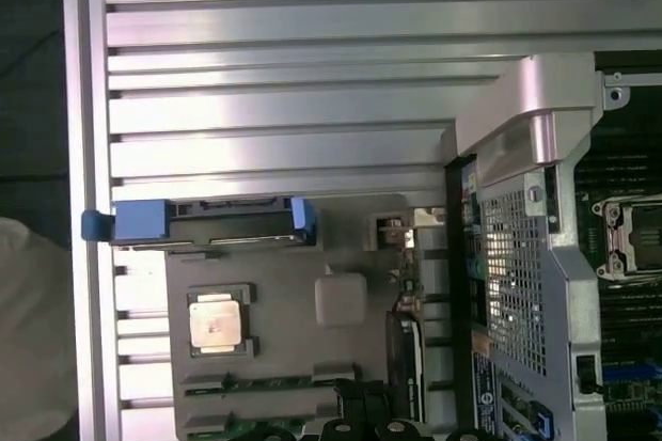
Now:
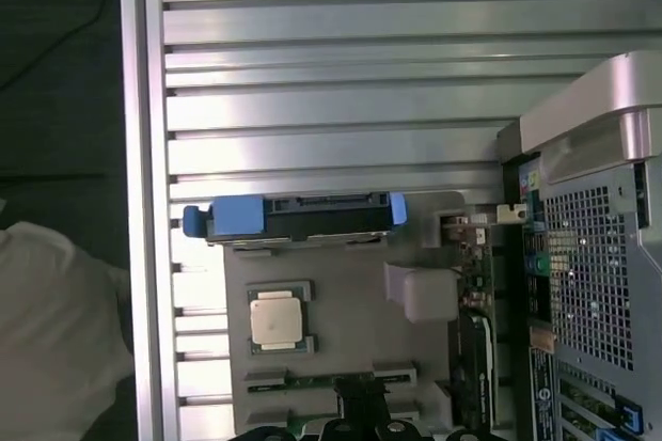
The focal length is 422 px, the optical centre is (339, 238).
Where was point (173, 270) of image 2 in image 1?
[116, 273]
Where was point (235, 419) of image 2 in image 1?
[176, 422]
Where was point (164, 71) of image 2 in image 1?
[108, 73]
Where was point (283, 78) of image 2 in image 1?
[227, 80]
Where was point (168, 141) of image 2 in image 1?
[110, 144]
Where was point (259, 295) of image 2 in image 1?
[199, 298]
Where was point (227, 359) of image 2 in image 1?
[169, 362]
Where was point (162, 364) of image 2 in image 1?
[104, 366]
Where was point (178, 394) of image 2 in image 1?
[120, 397]
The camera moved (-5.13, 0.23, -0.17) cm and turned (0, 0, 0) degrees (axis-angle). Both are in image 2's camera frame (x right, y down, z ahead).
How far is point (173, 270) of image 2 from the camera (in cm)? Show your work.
Same point in image 1: (116, 273)
Lens distortion: small
Without the rotation = (116, 273) rotated by (0, 0, 0) degrees = (116, 273)
Disparity in x = 116 - 173 = -57 px
Pixels from centre = 116 - 339 = -223 px
Depth = (focal length * move right - pixels from centre * move ahead) / disparity = (422 * (-5.13) - (-223) * (-0.17)) / (-57) = (-2164.86 - 37.91) / (-57) = -2202.77 / (-57) = 38.6 cm
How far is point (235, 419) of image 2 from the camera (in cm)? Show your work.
Same point in image 1: (176, 422)
Lens distortion: small
Without the rotation = (176, 422) rotated by (0, 0, 0) degrees = (176, 422)
Disparity in x = 176 - 235 = -59 px
Pixels from centre = 176 - 339 = -163 px
Depth = (focal length * move right - pixels from centre * move ahead) / disparity = (422 * (-5.13) - (-163) * (-0.17)) / (-59) = (-2164.86 - 27.71) / (-59) = -2192.57 / (-59) = 37.2 cm
